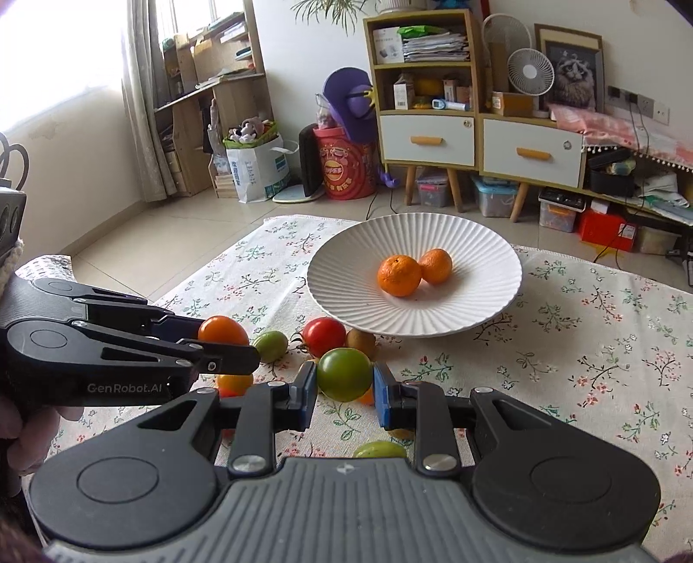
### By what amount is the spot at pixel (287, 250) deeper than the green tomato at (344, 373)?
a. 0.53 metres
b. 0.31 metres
b. 0.31 metres

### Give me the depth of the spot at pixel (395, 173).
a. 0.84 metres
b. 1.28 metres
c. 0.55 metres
b. 1.28 metres

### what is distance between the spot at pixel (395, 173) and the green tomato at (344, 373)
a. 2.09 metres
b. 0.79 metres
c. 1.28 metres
c. 1.28 metres

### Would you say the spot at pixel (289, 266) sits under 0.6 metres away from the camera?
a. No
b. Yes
b. Yes

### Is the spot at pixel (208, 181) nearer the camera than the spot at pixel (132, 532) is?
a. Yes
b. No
b. No

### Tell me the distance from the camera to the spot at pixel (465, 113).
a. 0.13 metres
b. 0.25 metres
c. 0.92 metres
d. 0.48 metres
c. 0.92 metres

